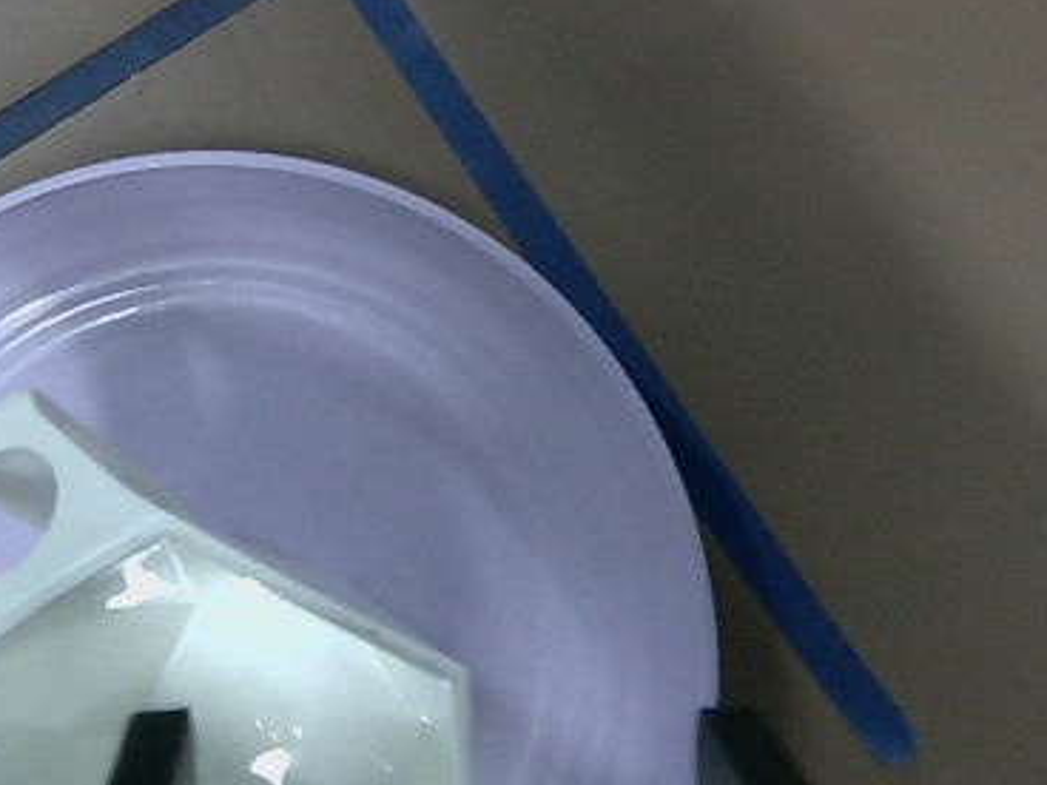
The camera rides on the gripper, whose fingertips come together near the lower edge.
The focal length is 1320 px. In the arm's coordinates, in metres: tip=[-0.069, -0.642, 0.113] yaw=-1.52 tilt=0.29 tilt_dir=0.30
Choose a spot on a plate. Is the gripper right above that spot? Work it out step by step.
Plate: at (351, 382)
Spot straight below the gripper: (456, 729)
Gap right in the picture ≈ -0.022 m
Gap up in the picture ≈ 0.058 m
Picture right, in the arm's axes = (cos(yaw), sin(yaw)) = (cos(-1.52), sin(-1.52)) = (0.051, -0.999)
Picture up, in the arm's axes = (-sin(yaw), cos(yaw)) = (0.999, 0.051)
Move = gap right × picture right + gap up × picture up = -0.022 × (0.051, -0.999) + 0.058 × (0.999, 0.051) = (0.057, 0.025) m
Target = tip + move = (-0.069, -0.642) + (0.057, 0.025) = (-0.012, -0.617) m
Length of the move = √(0.057² + 0.025²) = 0.062 m
Lined up (within 0.02 m)? 0.062 ≥ 0.02, so no
